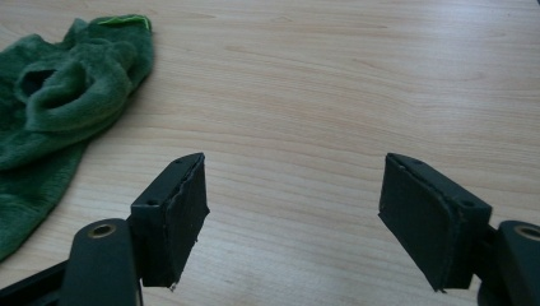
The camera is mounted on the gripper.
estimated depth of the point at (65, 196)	17 centimeters
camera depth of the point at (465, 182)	15 centimeters
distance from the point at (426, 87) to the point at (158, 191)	20 centimeters
